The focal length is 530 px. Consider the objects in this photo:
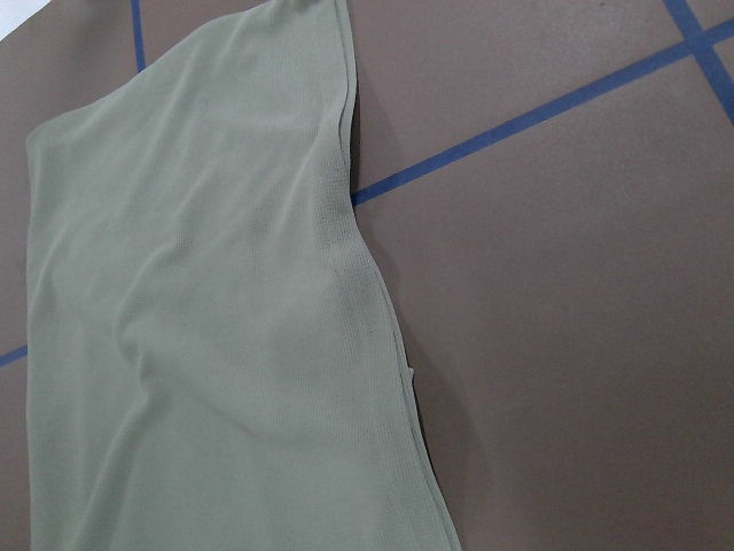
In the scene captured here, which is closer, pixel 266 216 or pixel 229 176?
pixel 266 216

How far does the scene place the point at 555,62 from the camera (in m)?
0.326

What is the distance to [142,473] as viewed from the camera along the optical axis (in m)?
0.386

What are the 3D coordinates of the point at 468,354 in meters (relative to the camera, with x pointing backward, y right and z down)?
(-0.308, 0.058, 0.047)

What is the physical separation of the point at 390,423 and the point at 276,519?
102 millimetres

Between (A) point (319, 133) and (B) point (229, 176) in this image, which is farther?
(B) point (229, 176)

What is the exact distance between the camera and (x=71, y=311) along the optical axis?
45.9 cm

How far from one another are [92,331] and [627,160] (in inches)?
16.43

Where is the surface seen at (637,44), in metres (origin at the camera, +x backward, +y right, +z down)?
(-0.307, 0.156, -0.133)

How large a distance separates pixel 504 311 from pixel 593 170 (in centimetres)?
9.5

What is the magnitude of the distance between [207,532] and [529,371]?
0.238 m

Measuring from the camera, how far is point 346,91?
1.277 ft

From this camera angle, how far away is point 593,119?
30.8 cm

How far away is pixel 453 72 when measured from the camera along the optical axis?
0.356 metres

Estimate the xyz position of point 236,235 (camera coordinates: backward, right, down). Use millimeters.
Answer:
(-400, -99, -29)

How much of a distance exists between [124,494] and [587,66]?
1.404 ft

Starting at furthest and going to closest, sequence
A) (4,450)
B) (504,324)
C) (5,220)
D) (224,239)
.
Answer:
(5,220)
(4,450)
(224,239)
(504,324)

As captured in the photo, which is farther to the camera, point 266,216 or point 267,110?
point 267,110

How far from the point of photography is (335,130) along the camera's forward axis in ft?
1.244

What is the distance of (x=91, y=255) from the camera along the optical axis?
1.538 ft

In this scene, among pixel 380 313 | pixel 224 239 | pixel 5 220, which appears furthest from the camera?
pixel 5 220

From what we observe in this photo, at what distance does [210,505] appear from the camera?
1.173ft

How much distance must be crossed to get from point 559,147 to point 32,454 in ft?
1.541
